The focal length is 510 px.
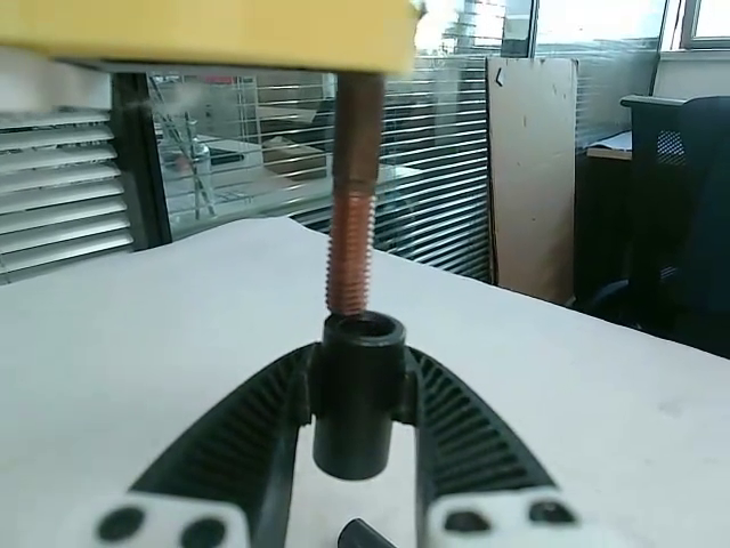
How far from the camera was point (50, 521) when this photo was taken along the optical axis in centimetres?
29.5

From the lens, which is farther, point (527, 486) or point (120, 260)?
point (120, 260)

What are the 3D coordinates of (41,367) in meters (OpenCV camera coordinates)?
(-0.286, 0.079, 0.443)

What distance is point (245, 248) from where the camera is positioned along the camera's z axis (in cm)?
71.1

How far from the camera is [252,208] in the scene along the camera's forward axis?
929 mm

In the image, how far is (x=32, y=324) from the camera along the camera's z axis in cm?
51.4

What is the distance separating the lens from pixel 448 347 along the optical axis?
0.465 meters

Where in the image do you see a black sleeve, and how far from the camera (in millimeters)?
(356, 417), 124 millimeters

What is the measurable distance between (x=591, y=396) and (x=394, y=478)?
0.176 metres

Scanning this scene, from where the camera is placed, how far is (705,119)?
570 mm

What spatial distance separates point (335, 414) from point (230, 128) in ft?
2.724

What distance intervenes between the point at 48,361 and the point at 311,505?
0.293 m

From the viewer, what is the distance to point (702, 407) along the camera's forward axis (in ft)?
1.284

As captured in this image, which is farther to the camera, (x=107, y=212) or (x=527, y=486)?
(x=107, y=212)

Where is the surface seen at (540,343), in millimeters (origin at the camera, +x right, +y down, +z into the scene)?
(152, 63, 475)

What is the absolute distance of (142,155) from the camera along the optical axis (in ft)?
2.347

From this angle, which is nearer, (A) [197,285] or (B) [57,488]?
(B) [57,488]

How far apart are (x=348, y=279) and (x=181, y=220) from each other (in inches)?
30.57
